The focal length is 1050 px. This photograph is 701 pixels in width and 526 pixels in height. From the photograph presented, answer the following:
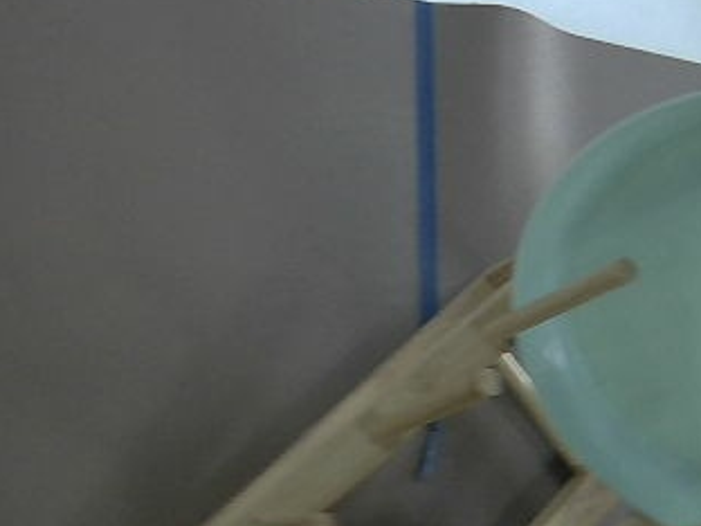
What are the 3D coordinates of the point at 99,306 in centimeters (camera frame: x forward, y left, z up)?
(43.2, 10.4, -1.8)

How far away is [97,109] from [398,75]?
0.515ft

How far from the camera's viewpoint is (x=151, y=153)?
46.4 centimetres

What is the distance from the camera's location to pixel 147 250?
448 millimetres

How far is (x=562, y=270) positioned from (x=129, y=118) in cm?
20.5

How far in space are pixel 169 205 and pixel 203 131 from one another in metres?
0.041

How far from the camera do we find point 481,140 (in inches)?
21.23

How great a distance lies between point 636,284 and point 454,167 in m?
0.158

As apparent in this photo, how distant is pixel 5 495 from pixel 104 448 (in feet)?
0.136

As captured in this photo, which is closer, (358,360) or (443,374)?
(443,374)

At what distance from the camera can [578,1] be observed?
2.439 feet

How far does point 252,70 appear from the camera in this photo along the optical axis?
19.63 inches

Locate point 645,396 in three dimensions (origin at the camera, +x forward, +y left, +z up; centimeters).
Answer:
(40.5, -11.3, -5.1)

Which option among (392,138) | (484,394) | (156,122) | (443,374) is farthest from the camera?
(392,138)

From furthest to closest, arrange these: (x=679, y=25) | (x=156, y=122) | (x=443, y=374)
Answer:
(x=679, y=25) → (x=156, y=122) → (x=443, y=374)

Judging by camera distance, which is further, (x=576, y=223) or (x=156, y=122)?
(x=156, y=122)

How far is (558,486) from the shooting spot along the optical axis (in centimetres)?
49.7

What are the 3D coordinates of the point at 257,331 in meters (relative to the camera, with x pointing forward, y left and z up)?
(0.458, 0.041, -0.030)

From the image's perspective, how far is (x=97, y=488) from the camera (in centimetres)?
40.9

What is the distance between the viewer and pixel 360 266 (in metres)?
0.489

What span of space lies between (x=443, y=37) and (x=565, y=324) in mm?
202

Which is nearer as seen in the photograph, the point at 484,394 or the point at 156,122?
the point at 484,394

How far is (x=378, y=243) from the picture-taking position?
1.631ft
